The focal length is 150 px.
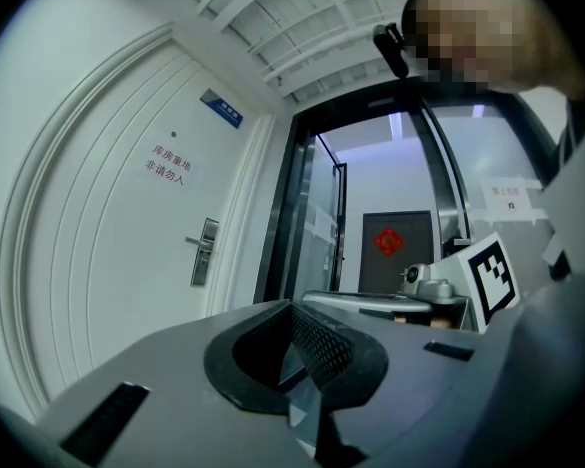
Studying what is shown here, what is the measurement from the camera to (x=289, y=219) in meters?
1.12

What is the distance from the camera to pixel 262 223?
961mm

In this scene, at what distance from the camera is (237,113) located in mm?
819

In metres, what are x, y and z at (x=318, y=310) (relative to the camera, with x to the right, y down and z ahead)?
(0.017, 0.048, 0.089)

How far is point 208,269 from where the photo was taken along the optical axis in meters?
0.65

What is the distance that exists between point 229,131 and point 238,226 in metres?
0.61

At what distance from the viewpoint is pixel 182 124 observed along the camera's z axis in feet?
1.78

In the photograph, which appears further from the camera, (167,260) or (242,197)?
(242,197)

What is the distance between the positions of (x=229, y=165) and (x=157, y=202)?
17.61 inches

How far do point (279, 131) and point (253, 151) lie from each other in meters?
0.48

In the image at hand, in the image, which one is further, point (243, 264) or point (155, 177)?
point (243, 264)

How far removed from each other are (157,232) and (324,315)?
69.5cm

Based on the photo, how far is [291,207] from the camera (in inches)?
45.98

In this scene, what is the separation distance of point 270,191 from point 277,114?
0.81 m

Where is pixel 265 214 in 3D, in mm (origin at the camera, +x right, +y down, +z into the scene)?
(-181, -131, 993)

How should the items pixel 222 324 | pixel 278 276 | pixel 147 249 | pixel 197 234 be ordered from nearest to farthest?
pixel 222 324
pixel 147 249
pixel 197 234
pixel 278 276

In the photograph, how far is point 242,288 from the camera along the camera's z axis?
780 millimetres

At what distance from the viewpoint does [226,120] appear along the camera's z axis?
0.75 metres

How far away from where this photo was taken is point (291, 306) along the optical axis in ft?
0.33

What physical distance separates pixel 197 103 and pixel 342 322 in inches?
42.74

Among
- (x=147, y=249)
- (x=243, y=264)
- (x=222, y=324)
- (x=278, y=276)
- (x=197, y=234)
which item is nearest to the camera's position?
(x=222, y=324)

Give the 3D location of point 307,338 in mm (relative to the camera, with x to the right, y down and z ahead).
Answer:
(10, 66, 85)

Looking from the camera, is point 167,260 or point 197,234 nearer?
point 167,260
